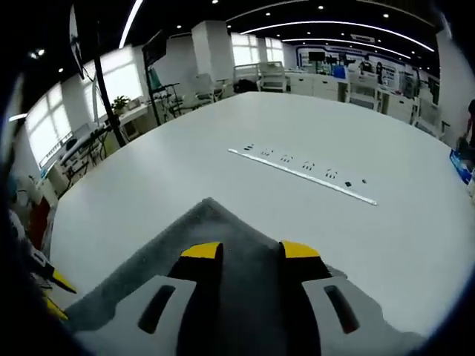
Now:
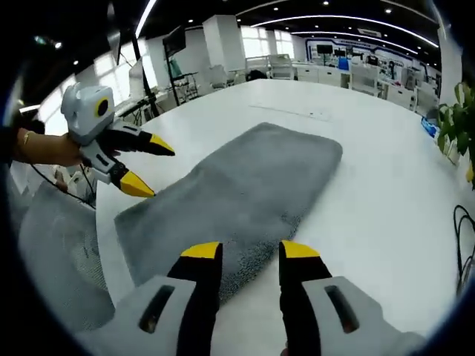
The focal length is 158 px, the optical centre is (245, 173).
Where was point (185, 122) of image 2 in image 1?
[129, 183]
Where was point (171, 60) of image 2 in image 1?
[150, 69]
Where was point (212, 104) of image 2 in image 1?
[176, 142]
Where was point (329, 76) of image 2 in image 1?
[324, 85]
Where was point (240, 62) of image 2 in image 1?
[228, 71]
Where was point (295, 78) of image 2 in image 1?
[288, 89]
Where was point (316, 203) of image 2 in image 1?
out of view
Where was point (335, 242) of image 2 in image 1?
out of view
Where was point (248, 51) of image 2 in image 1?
[237, 59]
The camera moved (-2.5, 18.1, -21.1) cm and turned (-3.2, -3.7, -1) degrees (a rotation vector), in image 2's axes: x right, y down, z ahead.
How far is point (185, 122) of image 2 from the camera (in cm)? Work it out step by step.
Match in image 1: (129, 183)
Lens distortion: too large to triangulate
Estimated depth ≈ 50.5 cm
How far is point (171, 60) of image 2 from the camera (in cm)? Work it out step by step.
Match in image 1: (150, 69)
Lens distortion: too large to triangulate
Estimated depth ≈ 141.5 cm
